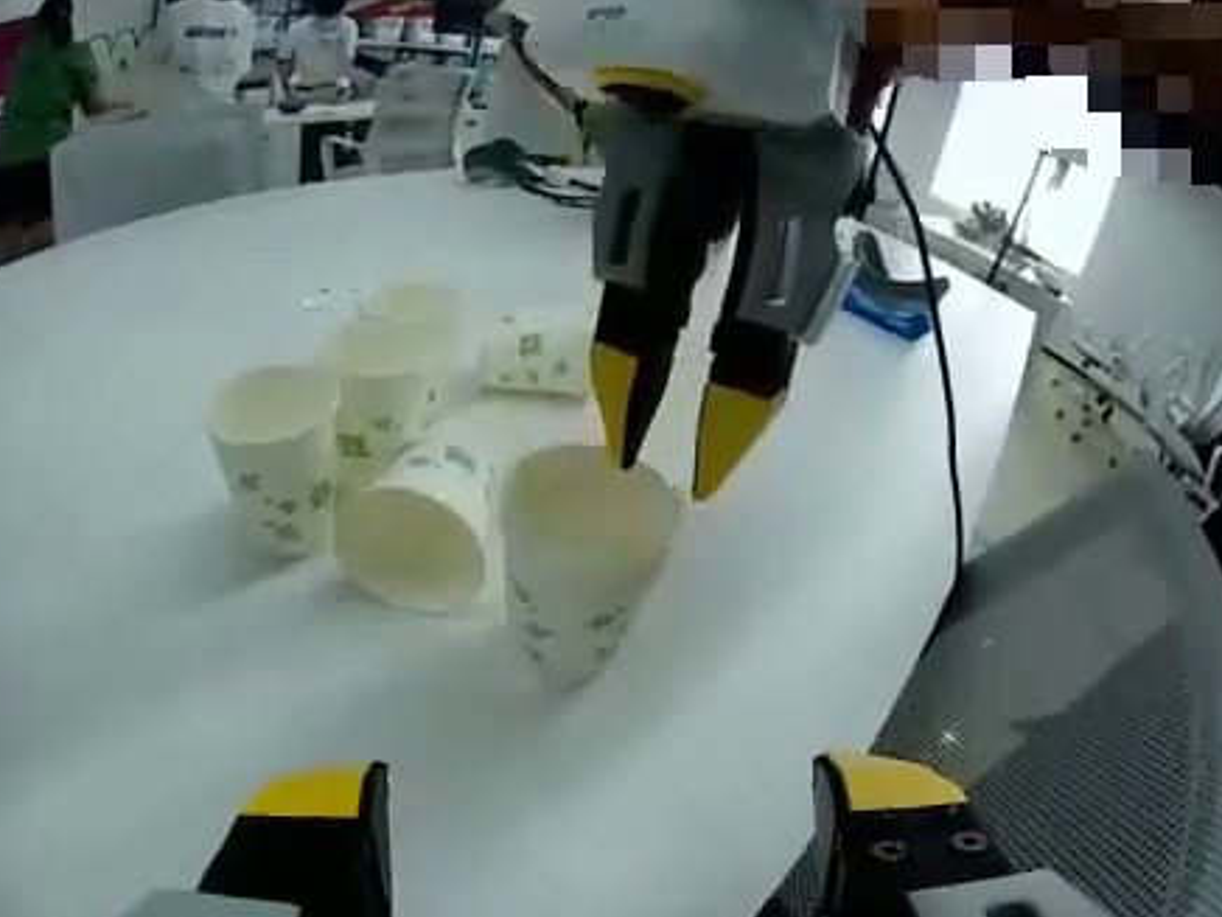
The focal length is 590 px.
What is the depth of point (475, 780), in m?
0.221
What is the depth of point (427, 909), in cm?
17.3
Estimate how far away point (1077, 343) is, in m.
3.187
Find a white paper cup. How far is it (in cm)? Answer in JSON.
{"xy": [410, 539], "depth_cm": 25.9}
